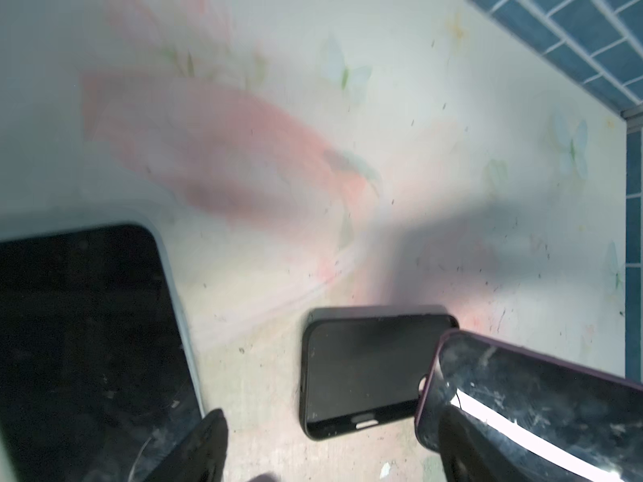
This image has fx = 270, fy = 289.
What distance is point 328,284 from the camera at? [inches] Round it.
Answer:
The camera is 7 in from point 328,284.
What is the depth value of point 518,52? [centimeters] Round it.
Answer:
Estimated at 32 cm.
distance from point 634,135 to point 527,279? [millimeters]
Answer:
roughly 468 mm
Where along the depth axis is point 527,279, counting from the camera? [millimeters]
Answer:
I'd estimate 309 mm.
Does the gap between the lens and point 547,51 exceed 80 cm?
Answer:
No
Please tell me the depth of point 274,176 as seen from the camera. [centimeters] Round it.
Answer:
I'd say 18 cm.
